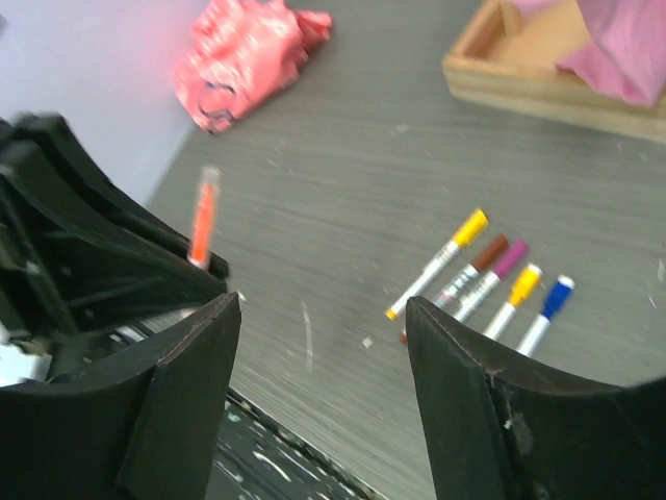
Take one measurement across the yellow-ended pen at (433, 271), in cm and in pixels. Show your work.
True size ~ 14.0 cm
Edge pixels: (391, 319), (484, 214)
Size in pixels = sqrt((484 - 391)**2 + (319 - 214)**2) = 140 px
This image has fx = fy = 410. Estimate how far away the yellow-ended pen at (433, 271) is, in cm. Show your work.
Distance from the camera = focal length * true size / size in pixels = 410 * 14.0 / 140 = 41.0 cm
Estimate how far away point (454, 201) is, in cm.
43.7
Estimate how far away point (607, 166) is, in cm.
37.7
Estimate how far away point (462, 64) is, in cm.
44.1
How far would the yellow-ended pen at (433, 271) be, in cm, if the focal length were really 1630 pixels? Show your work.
Distance from the camera = focal length * true size / size in pixels = 1630 * 14.0 / 140 = 163.0 cm
